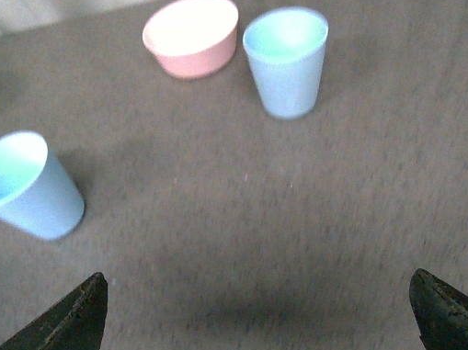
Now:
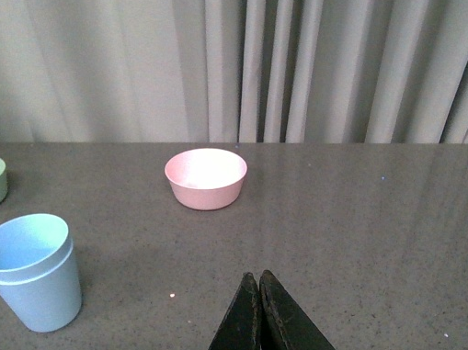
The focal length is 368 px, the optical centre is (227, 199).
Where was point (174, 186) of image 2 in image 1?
[159, 56]
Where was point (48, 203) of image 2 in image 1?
[31, 103]
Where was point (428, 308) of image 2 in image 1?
[466, 147]
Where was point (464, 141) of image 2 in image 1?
out of view
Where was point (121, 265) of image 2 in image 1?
[118, 158]
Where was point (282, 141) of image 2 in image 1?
out of view
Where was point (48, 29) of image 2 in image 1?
out of view
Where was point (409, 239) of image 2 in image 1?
[445, 66]
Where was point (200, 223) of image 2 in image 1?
[196, 93]
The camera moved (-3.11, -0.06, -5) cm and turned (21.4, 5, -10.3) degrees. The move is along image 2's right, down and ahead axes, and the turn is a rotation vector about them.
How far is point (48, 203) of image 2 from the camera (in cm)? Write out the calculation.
Match in image 1: (31, 103)
Lens distortion: small
With the camera's turn undone = (31, 103) rotated by (-21.4, -5, 10.3) degrees = (6, 204)
Parallax in x = 6 - 48 = -42 px
Pixels from centre = 6 - 227 = -221 px
Depth = (focal length * move right - pixels from centre * move ahead) / parallax = (368 * (-3.11) - (-221) * (-5)) / (-42) = (-1144.48 - 1105) / (-42) = -2249.48 / (-42) = 53.6 cm
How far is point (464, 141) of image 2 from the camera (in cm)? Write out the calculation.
Match in image 1: out of view, so can't triangulate
Estimated depth ~ 69.0 cm
